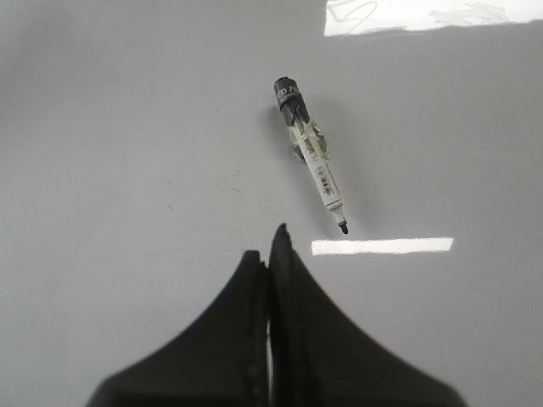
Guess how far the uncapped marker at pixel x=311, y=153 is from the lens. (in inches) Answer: About 13.1 in.
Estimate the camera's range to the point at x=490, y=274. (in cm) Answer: About 33.2 cm.
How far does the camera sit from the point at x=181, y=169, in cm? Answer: About 35.6 cm.
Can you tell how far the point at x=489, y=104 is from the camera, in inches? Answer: About 14.3 in.
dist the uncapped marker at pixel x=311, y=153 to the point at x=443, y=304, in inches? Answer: About 6.2 in.
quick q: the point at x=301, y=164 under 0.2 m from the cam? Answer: No.
